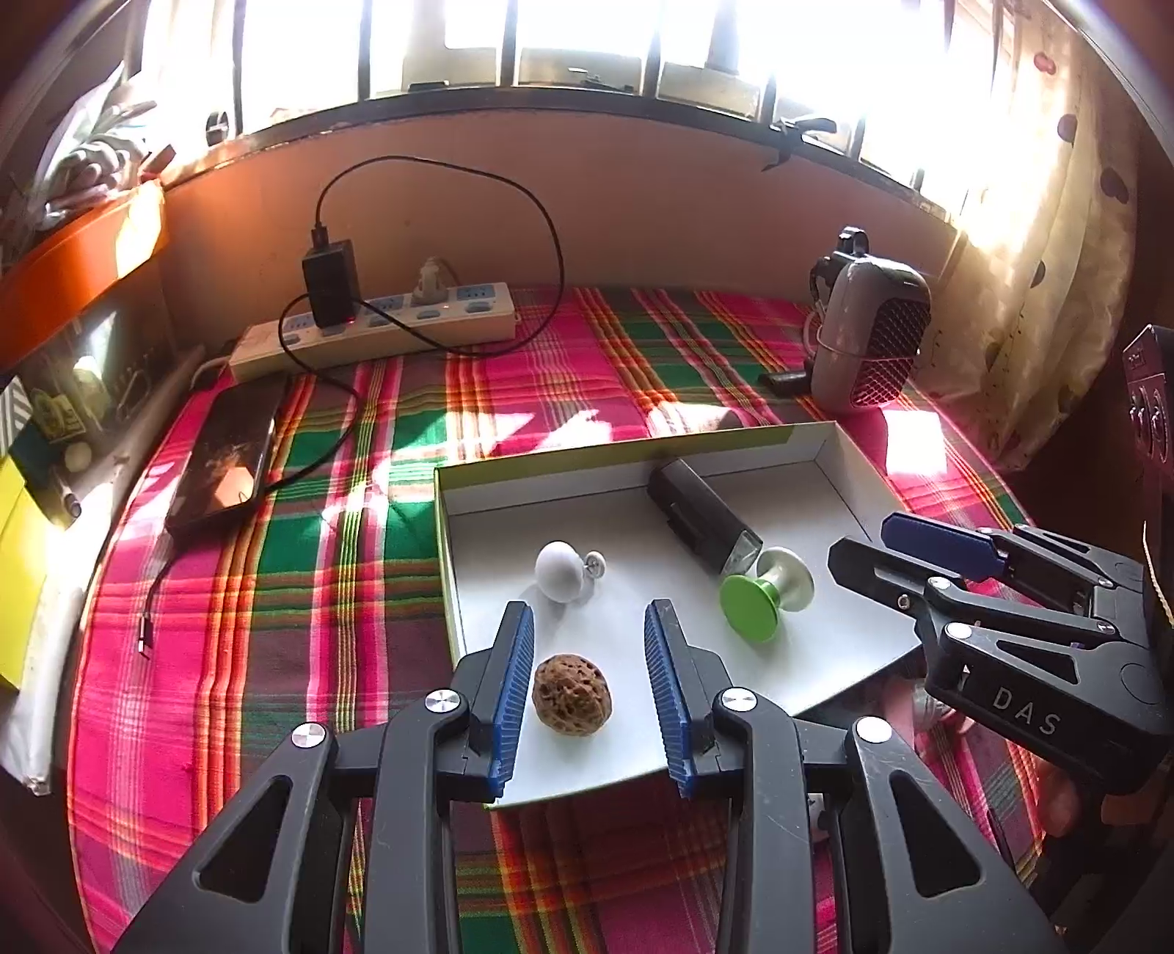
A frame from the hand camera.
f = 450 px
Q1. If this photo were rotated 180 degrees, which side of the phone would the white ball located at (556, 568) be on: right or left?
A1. left

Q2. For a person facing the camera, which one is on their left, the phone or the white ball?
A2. the white ball

